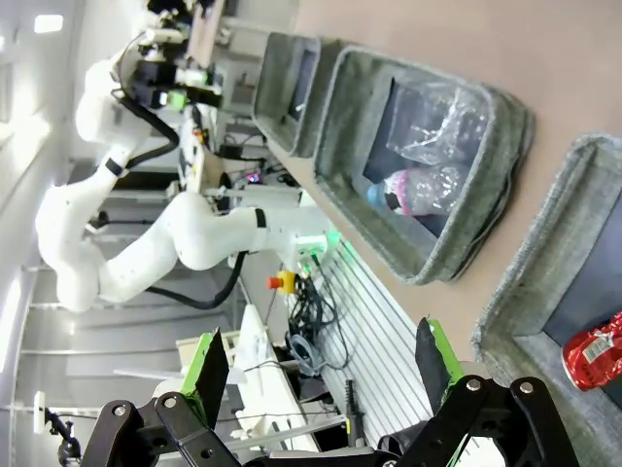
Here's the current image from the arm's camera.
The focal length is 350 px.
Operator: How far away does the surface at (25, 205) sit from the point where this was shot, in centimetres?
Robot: 293.5 cm.
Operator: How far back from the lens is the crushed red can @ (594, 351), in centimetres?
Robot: 21.1 cm.
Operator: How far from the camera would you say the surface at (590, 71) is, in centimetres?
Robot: 23.3 cm.
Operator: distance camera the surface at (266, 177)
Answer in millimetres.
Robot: 2645 mm.
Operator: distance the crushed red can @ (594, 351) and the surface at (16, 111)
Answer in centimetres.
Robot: 395.4 cm.
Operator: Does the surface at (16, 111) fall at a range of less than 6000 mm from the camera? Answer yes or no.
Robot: Yes.
